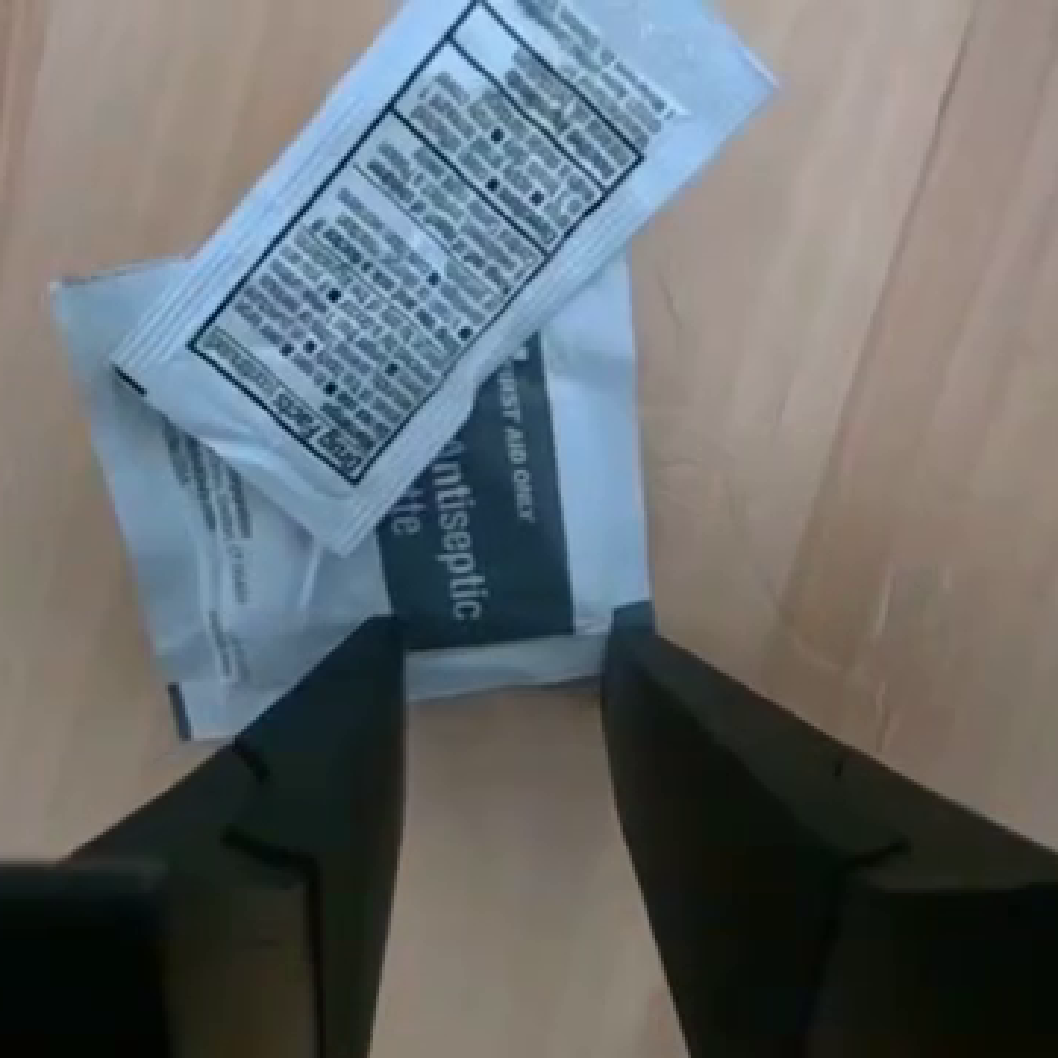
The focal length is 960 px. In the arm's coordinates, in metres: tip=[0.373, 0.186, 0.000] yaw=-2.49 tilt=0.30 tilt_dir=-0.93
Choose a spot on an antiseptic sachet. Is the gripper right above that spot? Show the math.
Antiseptic sachet: pixel (365, 501)
Spot straight below the gripper: (514, 694)
Error right in the picture ≈ -0.016 m
Error up in the picture ≈ 0.022 m
Picture right, in the arm's axes = (cos(yaw), sin(yaw)) = (cos(-2.49), sin(-2.49)) = (-0.795, -0.606)
Picture up, in the arm's axes = (-sin(yaw), cos(yaw)) = (0.606, -0.795)
Move = error right · picture right + error up · picture up = -0.016 · (-0.795, -0.606) + 0.022 · (0.606, -0.795) = (0.026, -0.008) m
Target = tip + move = (0.373, 0.186) + (0.026, -0.008) = (0.399, 0.178) m
Distance to move = √(0.026² + (-0.008)²) = 0.027 m
Lined up (within 0.02 m)? 0.027 ≥ 0.02, so no
